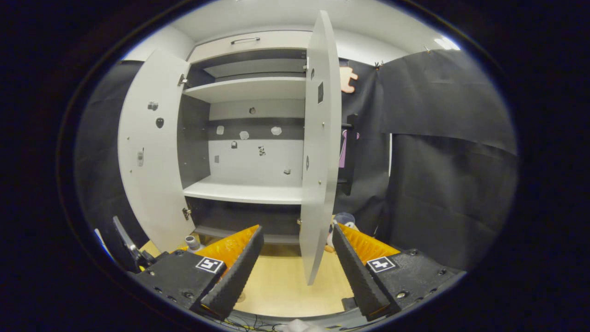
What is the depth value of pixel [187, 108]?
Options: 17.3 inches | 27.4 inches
17.3 inches
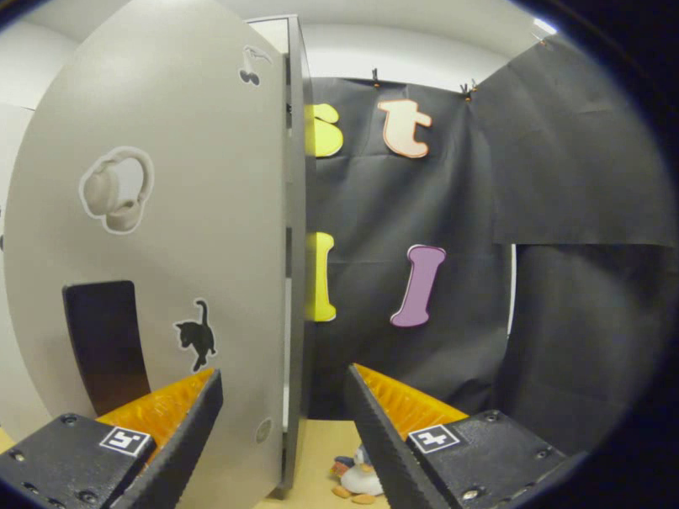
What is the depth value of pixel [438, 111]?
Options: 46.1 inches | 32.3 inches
32.3 inches
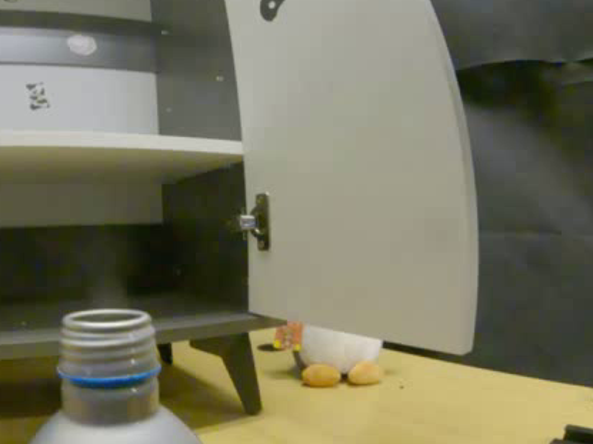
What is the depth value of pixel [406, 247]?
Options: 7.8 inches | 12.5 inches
12.5 inches
